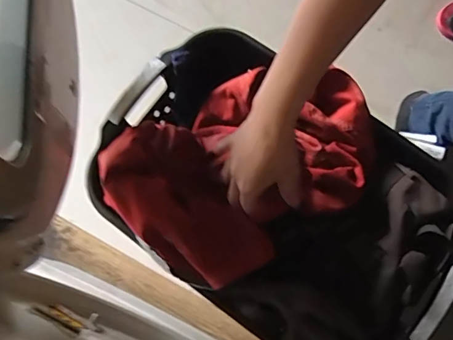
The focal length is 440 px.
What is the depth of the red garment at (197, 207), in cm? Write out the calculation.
Edges: (128, 227), (367, 106)
True span ≈ 39.4 cm
Span in the image = √((367 - 128)² + (227 - 106)²) = 268 px
Distance = focal length × true span / span in the image = 440 × 39.4 / 268 = 64.7 cm
